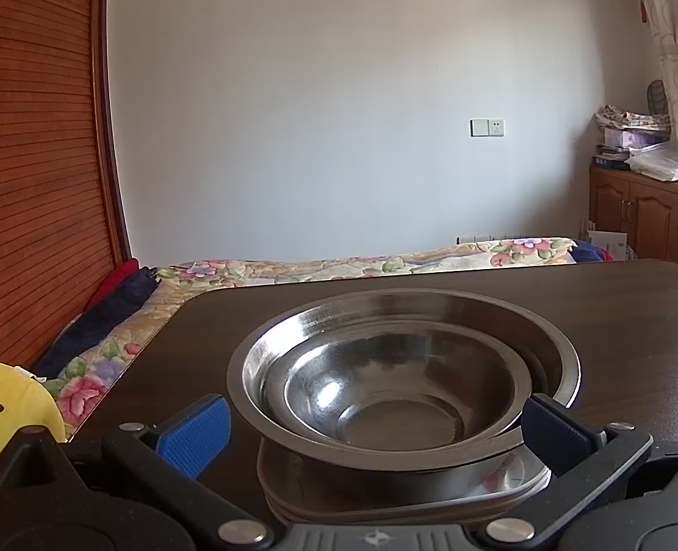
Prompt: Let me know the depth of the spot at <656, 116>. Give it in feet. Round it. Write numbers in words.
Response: six feet

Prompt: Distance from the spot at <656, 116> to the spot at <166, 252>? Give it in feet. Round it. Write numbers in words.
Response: nine feet

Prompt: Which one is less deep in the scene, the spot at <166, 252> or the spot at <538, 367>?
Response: the spot at <538, 367>

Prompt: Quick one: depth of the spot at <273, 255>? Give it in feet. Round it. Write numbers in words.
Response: eight feet

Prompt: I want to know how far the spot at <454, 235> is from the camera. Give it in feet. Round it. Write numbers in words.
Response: eight feet

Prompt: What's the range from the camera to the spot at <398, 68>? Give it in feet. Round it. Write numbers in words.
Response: seven feet

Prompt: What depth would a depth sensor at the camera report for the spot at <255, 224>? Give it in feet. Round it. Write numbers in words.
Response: eight feet

